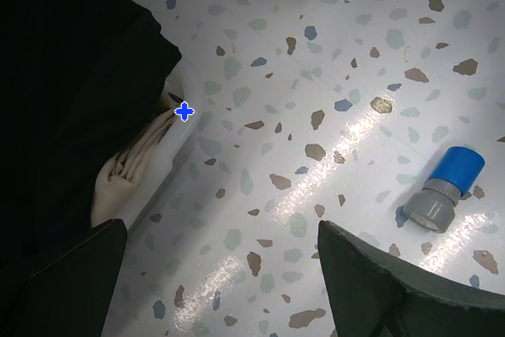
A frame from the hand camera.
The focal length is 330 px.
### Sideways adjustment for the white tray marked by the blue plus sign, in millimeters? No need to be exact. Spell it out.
twenty-six millimetres to the left

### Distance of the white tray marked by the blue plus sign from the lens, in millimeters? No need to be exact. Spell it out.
two hundred twelve millimetres

